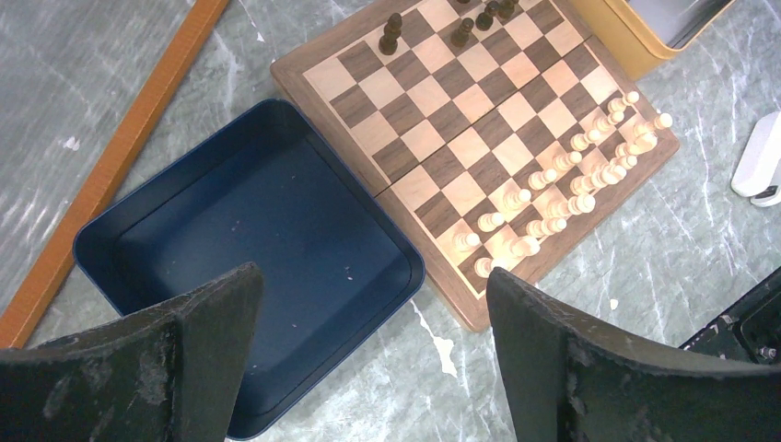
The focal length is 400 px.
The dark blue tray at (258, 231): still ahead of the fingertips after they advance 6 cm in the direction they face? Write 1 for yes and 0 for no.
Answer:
1
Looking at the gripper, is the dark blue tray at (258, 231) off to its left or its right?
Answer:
left
